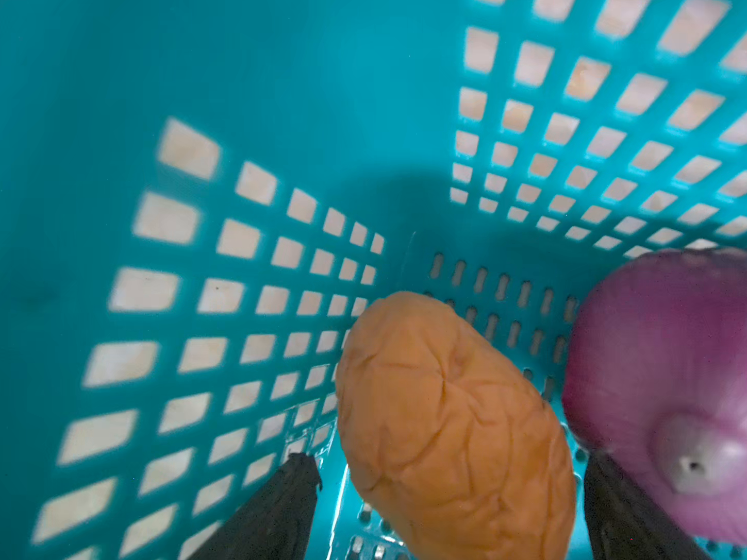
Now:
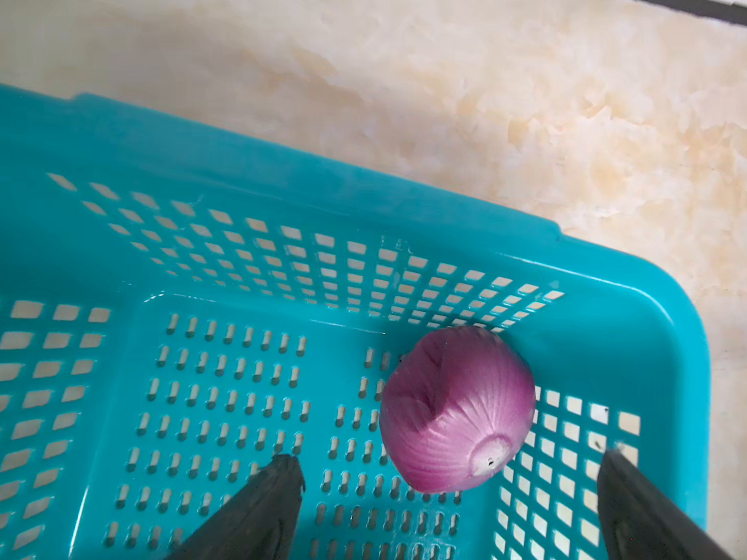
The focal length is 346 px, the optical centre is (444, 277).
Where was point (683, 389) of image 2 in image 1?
out of view
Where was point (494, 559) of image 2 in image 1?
out of view
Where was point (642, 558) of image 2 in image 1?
on the gripper
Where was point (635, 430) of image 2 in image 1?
out of view
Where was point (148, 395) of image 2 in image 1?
hidden
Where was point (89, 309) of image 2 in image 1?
[372, 236]
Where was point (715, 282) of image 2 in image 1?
out of view
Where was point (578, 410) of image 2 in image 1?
out of view
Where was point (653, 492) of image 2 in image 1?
on the gripper
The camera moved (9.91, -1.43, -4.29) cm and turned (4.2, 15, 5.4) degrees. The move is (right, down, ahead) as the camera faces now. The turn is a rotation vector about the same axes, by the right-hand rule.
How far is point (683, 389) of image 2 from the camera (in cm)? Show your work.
Match in image 1: out of view, so can't triangulate
Depth by eye ≈ 11.8 cm
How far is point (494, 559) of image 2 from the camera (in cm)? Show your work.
Match in image 1: out of view, so can't triangulate
Depth by eye ≈ 18.0 cm
